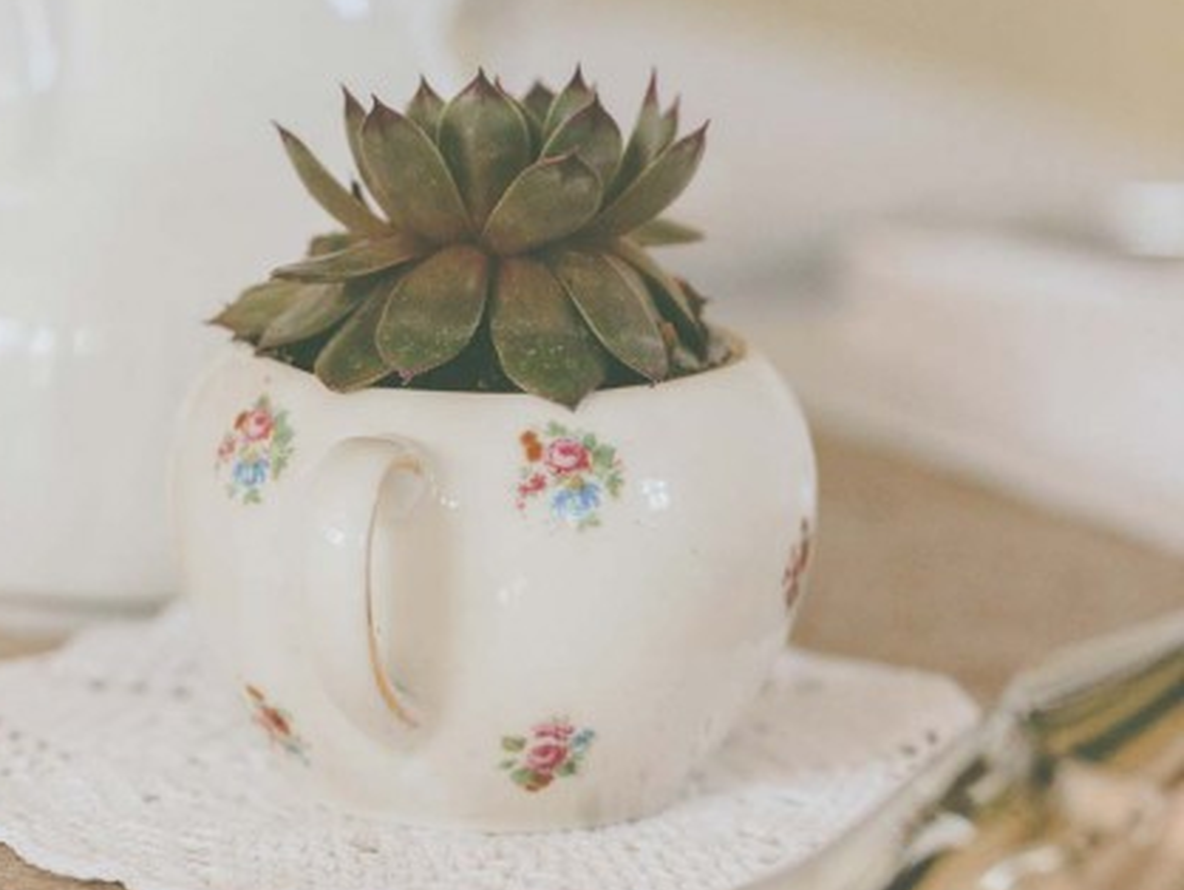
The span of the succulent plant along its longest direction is 71 millimetres.
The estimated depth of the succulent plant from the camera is 588 millimetres.
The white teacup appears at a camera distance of 575 millimetres.
